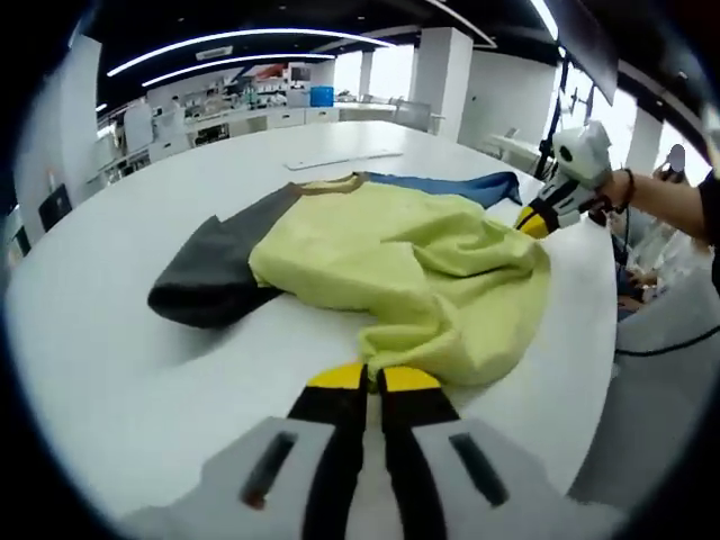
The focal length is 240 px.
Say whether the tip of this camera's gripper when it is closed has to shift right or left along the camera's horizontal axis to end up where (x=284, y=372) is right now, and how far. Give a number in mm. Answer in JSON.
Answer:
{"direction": "left", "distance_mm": 53}

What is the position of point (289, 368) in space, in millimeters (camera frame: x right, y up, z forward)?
(-53, -69, 141)

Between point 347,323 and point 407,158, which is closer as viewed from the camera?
point 347,323

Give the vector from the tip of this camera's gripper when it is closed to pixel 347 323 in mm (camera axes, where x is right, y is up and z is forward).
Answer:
(-14, 7, 49)

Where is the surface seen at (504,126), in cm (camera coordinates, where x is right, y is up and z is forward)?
(275.2, 281.2, 365.6)

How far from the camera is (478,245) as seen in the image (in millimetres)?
237

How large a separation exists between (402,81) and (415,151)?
218.85 inches

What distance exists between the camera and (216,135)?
11.139 feet

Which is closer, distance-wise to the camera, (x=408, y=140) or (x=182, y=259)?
(x=182, y=259)

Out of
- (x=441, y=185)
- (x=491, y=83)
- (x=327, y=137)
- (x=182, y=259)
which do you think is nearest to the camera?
(x=182, y=259)

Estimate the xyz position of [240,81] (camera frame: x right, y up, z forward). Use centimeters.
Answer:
(-314.2, 445.2, 382.1)

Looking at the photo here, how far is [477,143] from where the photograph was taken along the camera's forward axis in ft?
14.083

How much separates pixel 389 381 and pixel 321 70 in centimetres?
760.6

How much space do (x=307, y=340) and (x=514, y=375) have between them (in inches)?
6.25

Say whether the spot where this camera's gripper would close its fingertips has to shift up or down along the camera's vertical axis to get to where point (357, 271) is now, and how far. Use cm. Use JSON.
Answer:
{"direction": "up", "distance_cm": 4.5}

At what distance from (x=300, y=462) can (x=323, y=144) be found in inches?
26.89

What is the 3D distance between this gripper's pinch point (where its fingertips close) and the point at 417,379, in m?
0.038

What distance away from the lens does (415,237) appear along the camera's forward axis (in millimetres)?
241

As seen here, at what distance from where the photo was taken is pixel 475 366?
134mm

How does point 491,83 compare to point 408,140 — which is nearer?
point 408,140

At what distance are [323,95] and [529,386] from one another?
2.854 meters

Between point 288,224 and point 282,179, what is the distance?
0.563ft

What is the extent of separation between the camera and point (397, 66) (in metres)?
4.276

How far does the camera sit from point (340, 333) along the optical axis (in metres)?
0.166

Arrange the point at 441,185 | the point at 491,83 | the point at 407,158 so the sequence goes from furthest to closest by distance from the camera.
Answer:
the point at 491,83 → the point at 407,158 → the point at 441,185

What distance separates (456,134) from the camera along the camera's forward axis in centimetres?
401.1

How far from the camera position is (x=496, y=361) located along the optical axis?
142 mm
